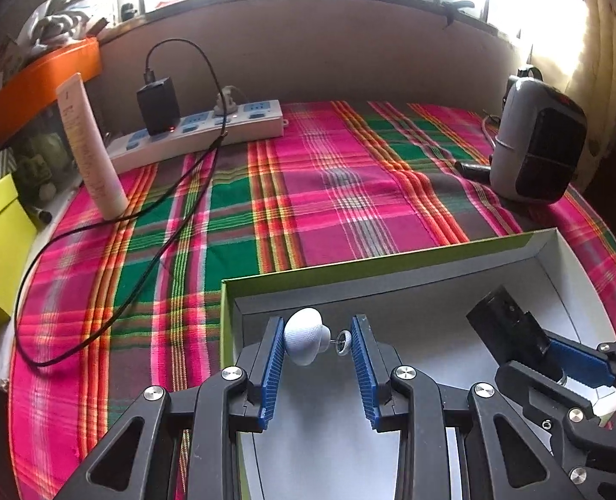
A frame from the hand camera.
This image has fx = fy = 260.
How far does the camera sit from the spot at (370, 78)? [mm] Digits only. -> 412
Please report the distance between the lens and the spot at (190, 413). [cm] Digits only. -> 6.4
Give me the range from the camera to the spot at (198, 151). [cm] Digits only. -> 27.7
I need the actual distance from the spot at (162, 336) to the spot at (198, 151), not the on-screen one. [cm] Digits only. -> 22.3
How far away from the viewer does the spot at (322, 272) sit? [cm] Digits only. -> 12.5
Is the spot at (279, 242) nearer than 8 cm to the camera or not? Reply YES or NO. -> NO
